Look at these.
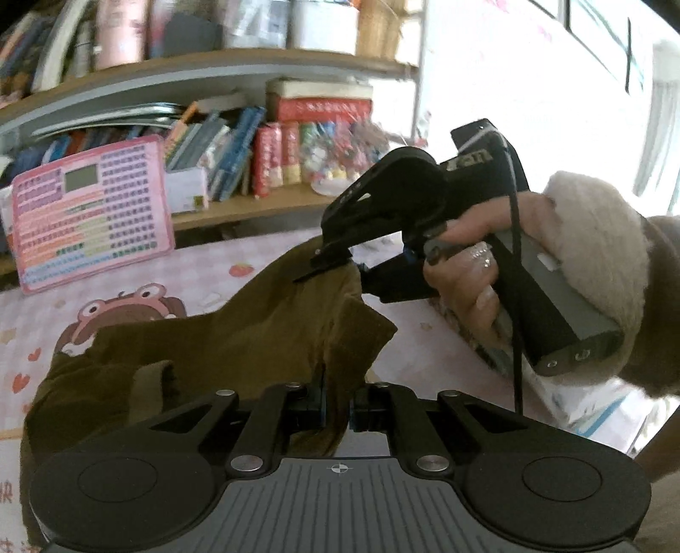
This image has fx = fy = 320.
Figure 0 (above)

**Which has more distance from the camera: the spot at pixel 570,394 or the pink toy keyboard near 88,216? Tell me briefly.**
The pink toy keyboard near 88,216, by depth.

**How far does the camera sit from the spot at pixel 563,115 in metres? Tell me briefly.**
It's about 0.453 m away.

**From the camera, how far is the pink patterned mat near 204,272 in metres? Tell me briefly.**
0.433 m or so.

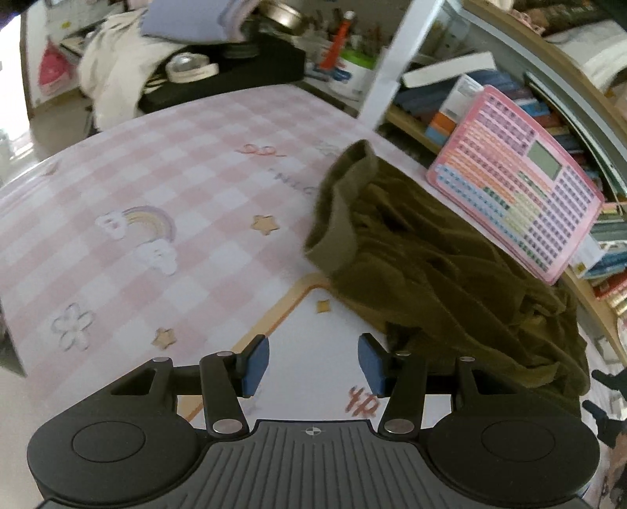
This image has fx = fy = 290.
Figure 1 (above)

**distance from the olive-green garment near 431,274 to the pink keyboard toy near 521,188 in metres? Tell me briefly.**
Somewhere around 0.296 m.

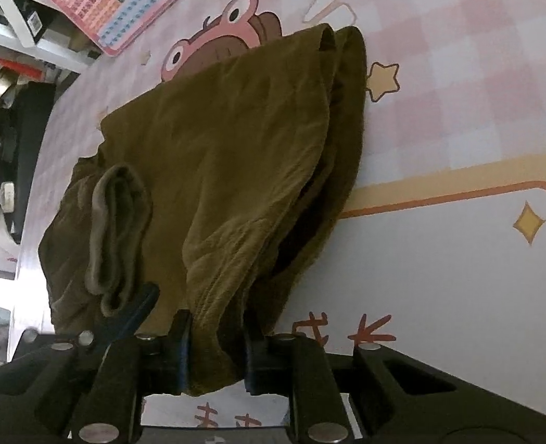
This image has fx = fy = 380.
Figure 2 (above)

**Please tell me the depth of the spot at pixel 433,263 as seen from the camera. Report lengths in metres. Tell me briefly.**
Estimated at 0.165 m.

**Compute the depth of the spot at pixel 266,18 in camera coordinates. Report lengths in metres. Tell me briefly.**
0.282 m, roughly.

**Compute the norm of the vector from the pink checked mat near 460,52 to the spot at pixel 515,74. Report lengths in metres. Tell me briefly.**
Looks like 0.033 m.

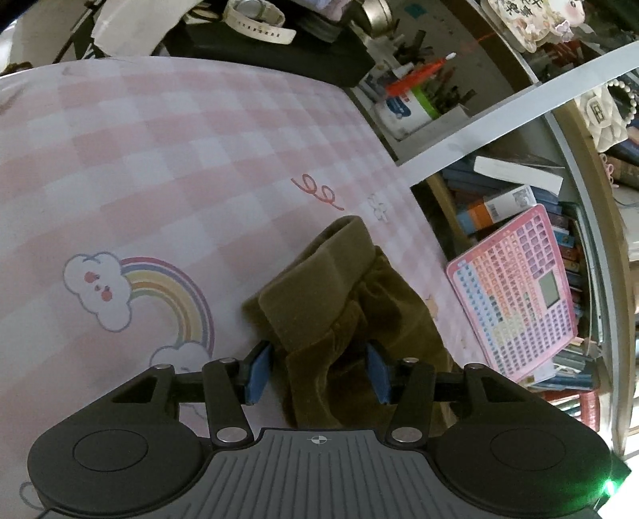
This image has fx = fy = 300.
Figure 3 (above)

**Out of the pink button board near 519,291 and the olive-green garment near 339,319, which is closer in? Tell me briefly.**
I'd say the olive-green garment.

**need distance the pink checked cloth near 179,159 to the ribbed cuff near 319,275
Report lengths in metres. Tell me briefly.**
0.118 m or so.

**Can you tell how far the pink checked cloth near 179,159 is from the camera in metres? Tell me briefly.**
Around 0.165 m.

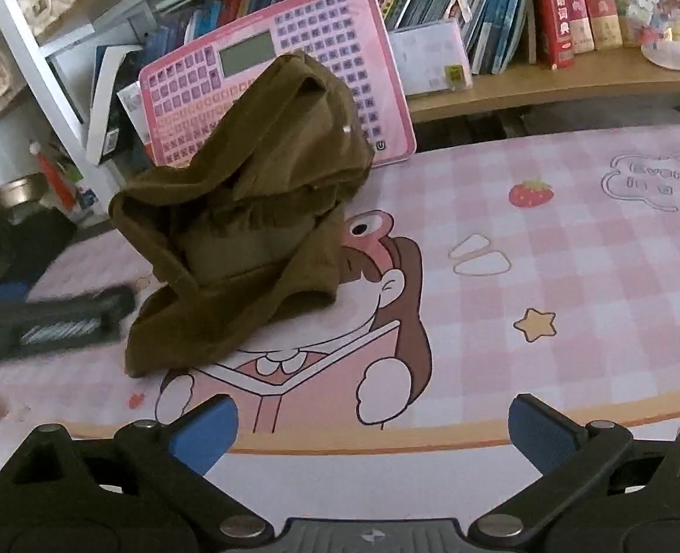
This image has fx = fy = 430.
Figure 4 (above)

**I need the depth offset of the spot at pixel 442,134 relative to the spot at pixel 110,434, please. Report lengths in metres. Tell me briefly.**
by 0.172 m

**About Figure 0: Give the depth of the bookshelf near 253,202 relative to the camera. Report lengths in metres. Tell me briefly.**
Roughly 0.577 m from the viewpoint.

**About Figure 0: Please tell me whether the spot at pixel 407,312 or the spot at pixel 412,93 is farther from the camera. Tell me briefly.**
The spot at pixel 412,93 is further away.

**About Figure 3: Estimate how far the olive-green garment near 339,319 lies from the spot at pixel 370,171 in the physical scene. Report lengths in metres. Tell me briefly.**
Roughly 0.277 m.

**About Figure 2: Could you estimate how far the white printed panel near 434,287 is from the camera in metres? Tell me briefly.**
About 0.162 m from the camera.

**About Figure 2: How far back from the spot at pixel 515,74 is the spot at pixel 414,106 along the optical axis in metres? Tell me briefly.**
0.036 m farther.

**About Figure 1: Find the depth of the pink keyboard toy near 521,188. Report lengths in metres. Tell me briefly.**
Estimated at 0.383 m.

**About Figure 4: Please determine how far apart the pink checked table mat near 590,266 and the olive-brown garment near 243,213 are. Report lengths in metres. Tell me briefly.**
Approximately 0.243 m.

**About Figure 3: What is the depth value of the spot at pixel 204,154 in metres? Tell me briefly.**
I'd say 0.181 m.

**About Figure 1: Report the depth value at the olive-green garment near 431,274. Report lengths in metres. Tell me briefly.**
It's roughly 0.262 m from the lens.

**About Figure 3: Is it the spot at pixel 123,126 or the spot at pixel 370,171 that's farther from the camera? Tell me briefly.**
I think the spot at pixel 370,171.

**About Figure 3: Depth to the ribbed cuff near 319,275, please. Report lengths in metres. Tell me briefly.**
It's roughly 0.141 m from the lens.

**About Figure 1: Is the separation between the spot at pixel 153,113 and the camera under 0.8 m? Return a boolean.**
True

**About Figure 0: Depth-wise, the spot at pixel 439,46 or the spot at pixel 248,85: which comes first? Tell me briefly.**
That would be the spot at pixel 439,46.

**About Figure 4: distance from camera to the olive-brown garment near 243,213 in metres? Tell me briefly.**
I'd say 0.314 m.

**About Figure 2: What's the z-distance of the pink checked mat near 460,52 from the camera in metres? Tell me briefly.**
Its depth is about 0.171 m.

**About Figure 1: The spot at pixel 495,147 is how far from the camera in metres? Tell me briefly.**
Roughly 0.379 m.

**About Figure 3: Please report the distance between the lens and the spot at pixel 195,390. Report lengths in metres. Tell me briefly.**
It's 0.090 m away.

